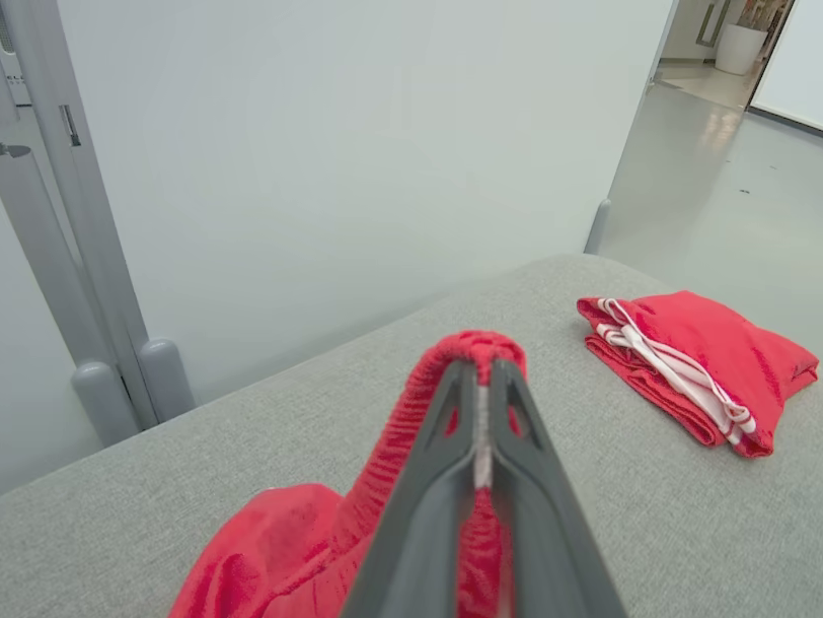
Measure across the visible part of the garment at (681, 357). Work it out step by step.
Actual size ≈ 20.0 cm
Opposite edges: (577, 303), (782, 410)
Size in the image = √((782 - 577)² + (410 - 303)²) = 231 px
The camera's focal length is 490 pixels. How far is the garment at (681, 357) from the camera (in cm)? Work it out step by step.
Depth = focal length × actual size / size in the image = 490 × 20.0 / 231 = 42.4 cm
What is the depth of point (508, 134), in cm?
80.3
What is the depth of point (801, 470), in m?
0.389
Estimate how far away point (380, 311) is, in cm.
81.1
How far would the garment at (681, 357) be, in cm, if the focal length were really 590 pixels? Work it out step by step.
Depth = focal length × actual size / size in the image = 590 × 20.0 / 231 = 51.1 cm
